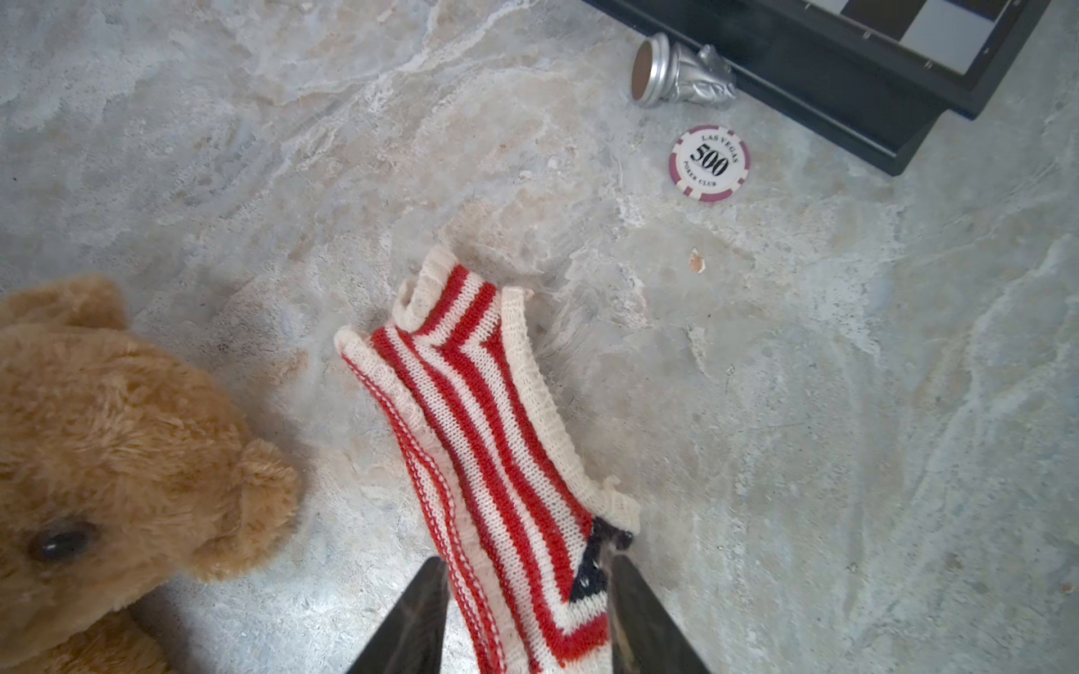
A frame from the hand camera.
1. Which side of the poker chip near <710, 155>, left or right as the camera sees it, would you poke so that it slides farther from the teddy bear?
left
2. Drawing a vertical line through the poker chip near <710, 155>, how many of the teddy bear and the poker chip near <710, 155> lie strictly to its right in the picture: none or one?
none
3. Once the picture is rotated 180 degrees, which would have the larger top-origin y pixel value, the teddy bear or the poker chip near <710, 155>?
the poker chip
